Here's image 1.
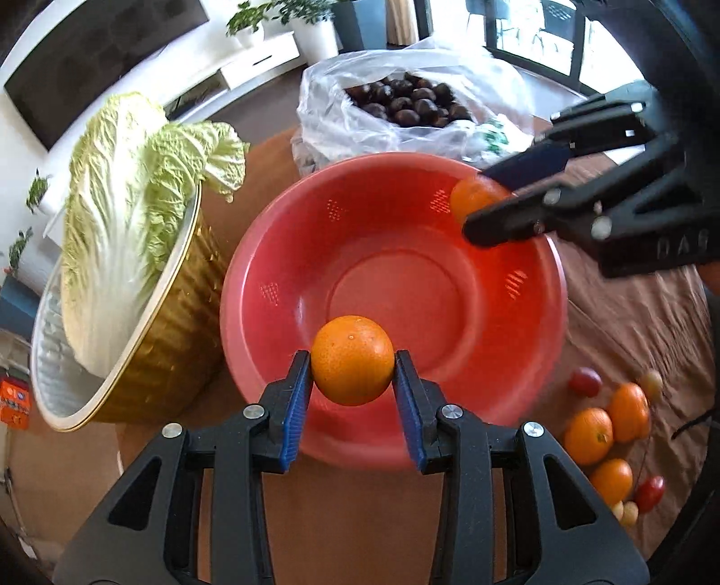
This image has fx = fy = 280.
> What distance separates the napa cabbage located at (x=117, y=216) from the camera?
Approx. 0.113 m
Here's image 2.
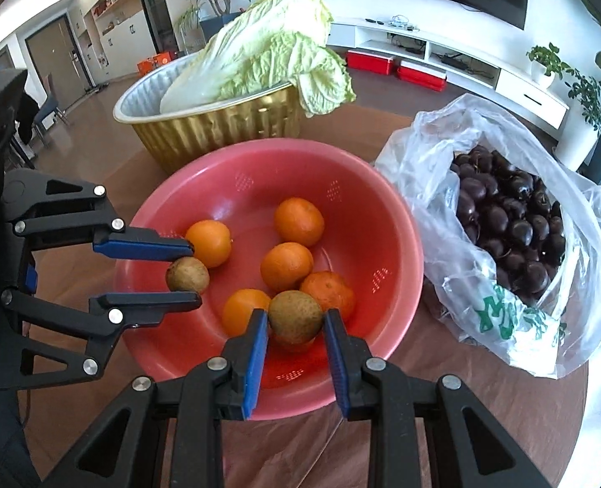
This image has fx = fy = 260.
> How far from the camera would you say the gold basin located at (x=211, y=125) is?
Approx. 0.197 m
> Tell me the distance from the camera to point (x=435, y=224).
Approx. 0.136 m
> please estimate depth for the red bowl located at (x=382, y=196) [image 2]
Approx. 0.159 m
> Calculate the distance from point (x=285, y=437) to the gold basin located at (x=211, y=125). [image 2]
Approx. 0.247 m
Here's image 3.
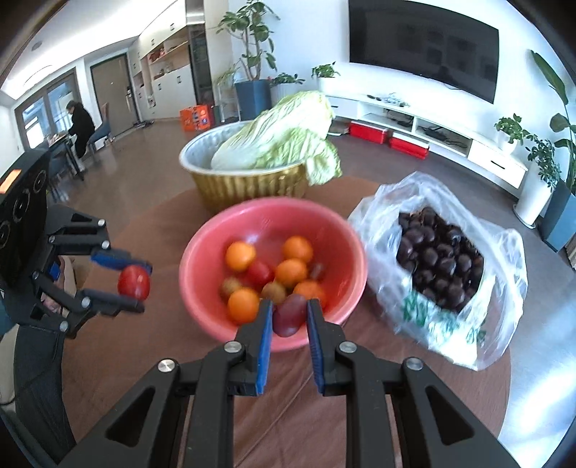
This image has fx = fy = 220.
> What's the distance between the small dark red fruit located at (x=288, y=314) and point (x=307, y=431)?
Approx. 0.139 m
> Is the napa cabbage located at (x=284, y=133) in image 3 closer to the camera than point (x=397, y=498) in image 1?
Nope
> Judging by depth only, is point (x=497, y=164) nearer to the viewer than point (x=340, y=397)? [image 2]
Nope
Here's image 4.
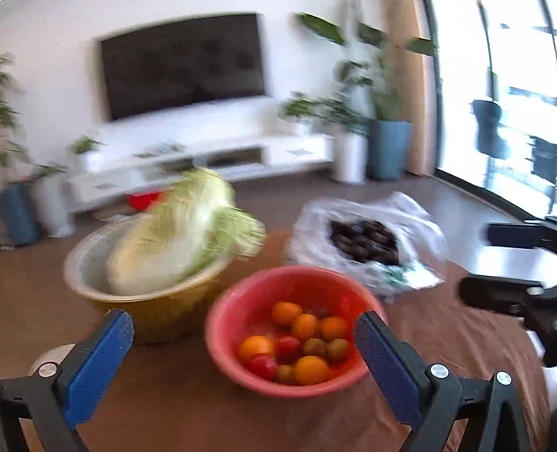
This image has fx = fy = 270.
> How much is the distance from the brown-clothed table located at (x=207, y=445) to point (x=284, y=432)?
Approx. 0.076 m
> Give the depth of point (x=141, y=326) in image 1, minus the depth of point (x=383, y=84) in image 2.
-1.317 m
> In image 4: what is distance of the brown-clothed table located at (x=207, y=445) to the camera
Approx. 0.189 m
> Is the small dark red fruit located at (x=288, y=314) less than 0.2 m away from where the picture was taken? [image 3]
Yep
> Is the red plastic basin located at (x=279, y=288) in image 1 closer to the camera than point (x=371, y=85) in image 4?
Yep
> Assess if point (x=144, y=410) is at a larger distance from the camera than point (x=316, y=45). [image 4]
Nope
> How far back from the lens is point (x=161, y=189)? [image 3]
Approx. 1.464 m
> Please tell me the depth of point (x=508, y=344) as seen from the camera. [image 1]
Approx. 0.135 m
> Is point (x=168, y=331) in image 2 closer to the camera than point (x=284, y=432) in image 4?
Yep
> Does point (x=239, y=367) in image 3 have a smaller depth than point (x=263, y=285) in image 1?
Yep
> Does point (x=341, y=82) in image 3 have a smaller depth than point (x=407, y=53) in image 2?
Nope
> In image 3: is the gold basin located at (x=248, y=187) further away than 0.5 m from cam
Nope
